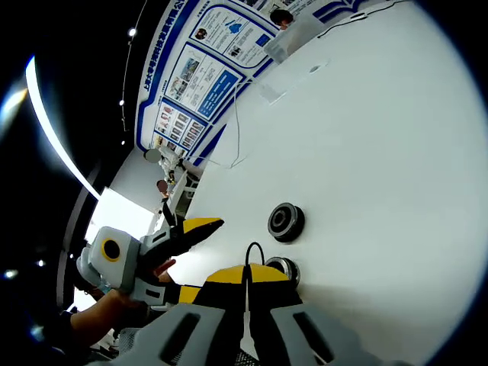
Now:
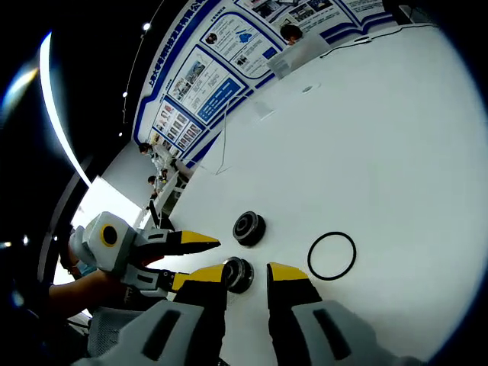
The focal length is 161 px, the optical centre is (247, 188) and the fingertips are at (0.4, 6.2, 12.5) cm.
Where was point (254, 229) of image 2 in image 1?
[294, 222]
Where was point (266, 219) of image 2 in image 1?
[304, 210]
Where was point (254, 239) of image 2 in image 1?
[294, 234]
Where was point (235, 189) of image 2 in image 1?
[258, 180]
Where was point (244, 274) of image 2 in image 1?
[291, 275]
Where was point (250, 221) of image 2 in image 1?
[288, 214]
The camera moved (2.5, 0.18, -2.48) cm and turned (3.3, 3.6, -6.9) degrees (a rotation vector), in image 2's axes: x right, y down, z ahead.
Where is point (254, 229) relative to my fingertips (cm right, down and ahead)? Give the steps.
Same point in image 1: (294, 222)
Lens distortion: small
Without the rotation = (294, 222) rotated by (-3.3, -3.6, 6.9) degrees = (279, 236)
Disparity in x = 279 - 254 = 25 px
Pixels from centre = 279 - 247 = 32 px
Depth = (focal length * move right - pixels from centre * move ahead) / disparity = (161 * 2.5 - 32 * (-2.48)) / 25 = (402.5 - (-79.36)) / 25 = 481.86 / 25 = 19.3 cm
Right of the camera = (x - centre x) * depth / focal length = (254 - 247) * 19.3 / 161 = 0.8 cm
Down from the camera = (y - centre y) * depth / focal length = (229 - 188) * 19.3 / 161 = 4.9 cm
From the fingertips = (right, down, depth) - fingertips = (0.8, 4.9, 19.3) - (0.4, 6.2, 12.5) = (0.4, -1.3, 6.8) cm
Is that point where the fingertips would close? no
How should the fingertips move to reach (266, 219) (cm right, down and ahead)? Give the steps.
Same point in image 1: (304, 210)
Lens distortion: too large to triangulate
Depth by eye: about 20.3 cm
Right of the camera = (x - centre x) * depth / focal length = (266 - 247) * 20.3 / 161 = 2.4 cm
Down from the camera = (y - centre y) * depth / focal length = (219 - 188) * 20.3 / 161 = 3.9 cm
From the fingertips = (right, down, depth) - fingertips = (2.4, 3.9, 20.3) - (0.4, 6.2, 12.5) = (2.0, -2.3, 7.8) cm
Is that point where the fingertips would close? no
